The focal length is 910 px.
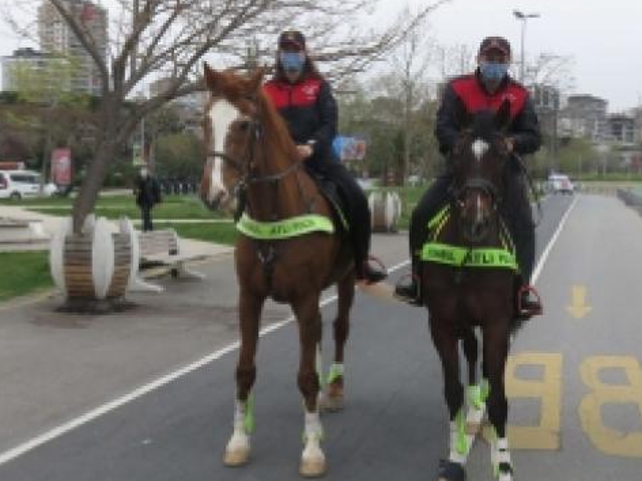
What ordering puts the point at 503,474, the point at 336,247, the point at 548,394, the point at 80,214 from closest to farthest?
the point at 503,474 → the point at 336,247 → the point at 548,394 → the point at 80,214

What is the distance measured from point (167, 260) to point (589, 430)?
1160 cm

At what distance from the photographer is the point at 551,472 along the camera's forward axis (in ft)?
20.2

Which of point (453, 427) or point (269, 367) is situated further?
point (269, 367)

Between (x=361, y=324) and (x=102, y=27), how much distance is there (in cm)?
658

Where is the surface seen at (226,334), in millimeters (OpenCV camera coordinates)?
(-1112, 1158, 11632)

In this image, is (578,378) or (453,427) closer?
(453,427)

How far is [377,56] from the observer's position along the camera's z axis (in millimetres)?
14262

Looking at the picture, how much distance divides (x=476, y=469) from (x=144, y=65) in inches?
389

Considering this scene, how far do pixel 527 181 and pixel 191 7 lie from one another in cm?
861

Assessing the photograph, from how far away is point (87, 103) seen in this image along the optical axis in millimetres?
34491

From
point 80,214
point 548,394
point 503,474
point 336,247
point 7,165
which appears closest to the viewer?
point 503,474

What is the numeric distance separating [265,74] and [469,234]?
1834 mm

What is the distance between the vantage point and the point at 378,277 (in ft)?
25.9

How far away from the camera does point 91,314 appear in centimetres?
1324

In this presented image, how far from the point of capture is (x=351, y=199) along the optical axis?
7.39m

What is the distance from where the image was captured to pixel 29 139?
70.3 metres

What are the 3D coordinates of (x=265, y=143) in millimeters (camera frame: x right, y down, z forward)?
(-352, -666, 6312)

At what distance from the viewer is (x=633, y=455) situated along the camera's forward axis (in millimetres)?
6388

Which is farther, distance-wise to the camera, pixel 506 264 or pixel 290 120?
pixel 290 120

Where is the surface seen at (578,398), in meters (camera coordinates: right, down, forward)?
(2.36, 1.46, 8.12)

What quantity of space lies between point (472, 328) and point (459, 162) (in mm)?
1212

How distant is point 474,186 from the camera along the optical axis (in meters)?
5.56
